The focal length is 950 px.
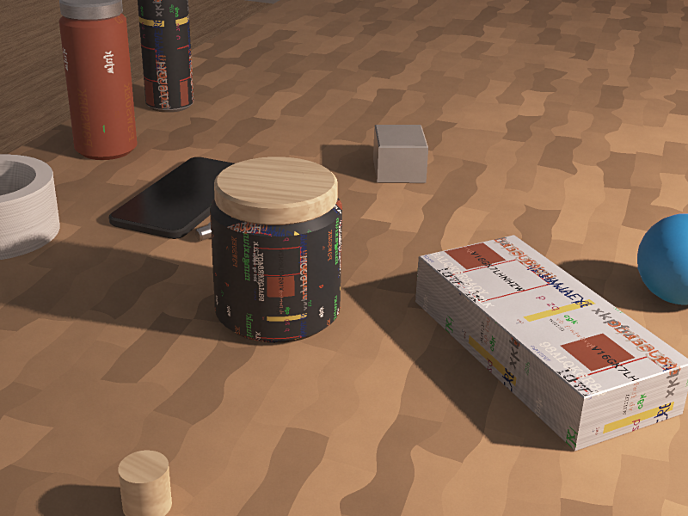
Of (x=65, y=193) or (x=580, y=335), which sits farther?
(x=65, y=193)

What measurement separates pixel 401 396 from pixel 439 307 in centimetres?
9.2

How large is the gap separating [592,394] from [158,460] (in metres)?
0.244

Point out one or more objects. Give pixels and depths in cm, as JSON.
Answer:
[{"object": "jar", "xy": [276, 248], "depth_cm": 60.9}, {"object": "block", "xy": [400, 154], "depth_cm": 87.6}]

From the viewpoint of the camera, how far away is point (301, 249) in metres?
0.614

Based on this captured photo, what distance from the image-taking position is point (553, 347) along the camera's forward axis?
1.911 ft

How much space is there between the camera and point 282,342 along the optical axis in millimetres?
651

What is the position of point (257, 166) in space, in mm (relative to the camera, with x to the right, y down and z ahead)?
(-59, -63, 653)

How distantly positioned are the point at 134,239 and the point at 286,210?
0.225m

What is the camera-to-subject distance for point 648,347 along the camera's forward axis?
584 millimetres

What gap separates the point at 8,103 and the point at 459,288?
9.739ft

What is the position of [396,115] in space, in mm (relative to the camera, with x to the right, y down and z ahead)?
(58, -157, 1053)

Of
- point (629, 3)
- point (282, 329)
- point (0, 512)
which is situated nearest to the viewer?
point (0, 512)

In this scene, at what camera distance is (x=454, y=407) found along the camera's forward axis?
0.592 metres

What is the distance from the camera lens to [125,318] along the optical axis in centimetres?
67.4

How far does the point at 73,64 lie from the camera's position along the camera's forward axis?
0.877 m

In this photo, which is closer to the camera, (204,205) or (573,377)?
(573,377)

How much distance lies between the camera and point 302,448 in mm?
554
